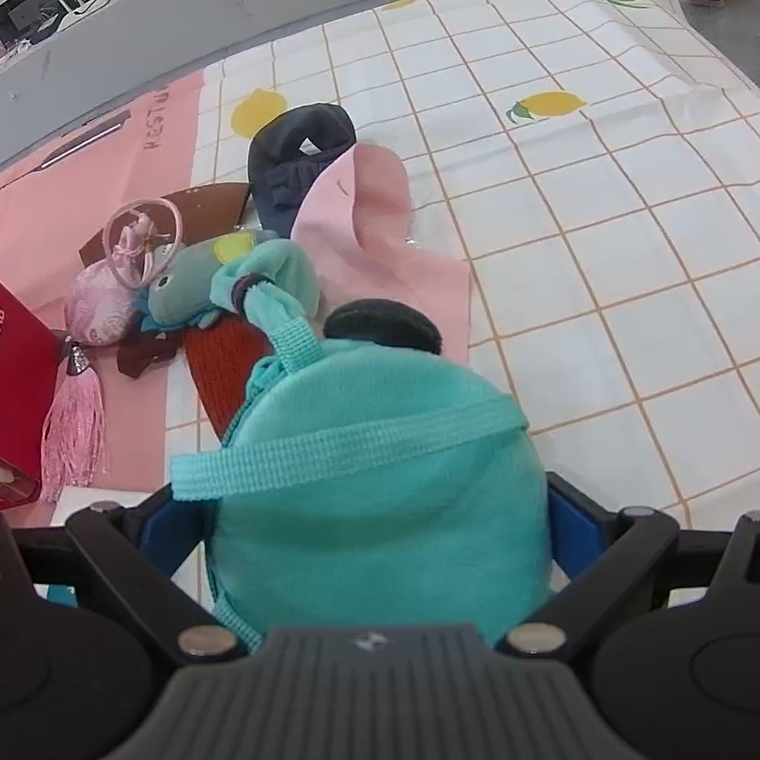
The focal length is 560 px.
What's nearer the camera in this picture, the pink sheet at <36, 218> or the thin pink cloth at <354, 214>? the thin pink cloth
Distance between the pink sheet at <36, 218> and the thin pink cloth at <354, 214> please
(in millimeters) about 337 millimeters
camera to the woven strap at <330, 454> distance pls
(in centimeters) about 10.2 centimeters
